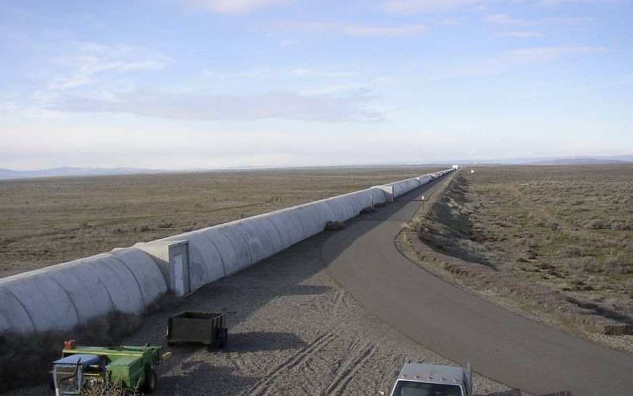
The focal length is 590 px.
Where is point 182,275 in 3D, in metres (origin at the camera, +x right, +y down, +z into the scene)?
(-4.59, 2.64, 20.17)

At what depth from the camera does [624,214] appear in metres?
49.5

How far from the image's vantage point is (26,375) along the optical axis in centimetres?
1214

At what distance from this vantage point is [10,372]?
1208 centimetres

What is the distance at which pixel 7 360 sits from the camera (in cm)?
1205

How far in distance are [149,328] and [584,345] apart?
11.4m

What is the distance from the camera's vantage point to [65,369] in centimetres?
1021

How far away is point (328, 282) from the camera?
22.1m

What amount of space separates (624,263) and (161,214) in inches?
1474

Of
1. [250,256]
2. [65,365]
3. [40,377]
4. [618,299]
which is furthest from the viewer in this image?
[250,256]

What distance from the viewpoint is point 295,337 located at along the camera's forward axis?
15.3 metres

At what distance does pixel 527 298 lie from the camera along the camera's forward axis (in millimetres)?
18911

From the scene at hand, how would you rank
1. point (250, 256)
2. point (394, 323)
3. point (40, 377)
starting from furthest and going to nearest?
point (250, 256) → point (394, 323) → point (40, 377)

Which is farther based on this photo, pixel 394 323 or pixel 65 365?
pixel 394 323

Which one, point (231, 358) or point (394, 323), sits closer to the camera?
point (231, 358)

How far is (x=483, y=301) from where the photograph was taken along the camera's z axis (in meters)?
18.8

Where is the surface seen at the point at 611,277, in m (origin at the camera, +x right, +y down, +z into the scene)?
(12.98, 3.49, 25.78)

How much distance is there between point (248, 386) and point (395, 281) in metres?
10.9

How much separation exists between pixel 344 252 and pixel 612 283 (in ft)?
39.0

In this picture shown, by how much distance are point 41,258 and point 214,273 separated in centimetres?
1171

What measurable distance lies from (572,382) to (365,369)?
14.0 feet

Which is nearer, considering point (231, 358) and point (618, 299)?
point (231, 358)

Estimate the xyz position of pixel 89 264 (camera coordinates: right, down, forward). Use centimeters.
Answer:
(-644, 189, 1682)
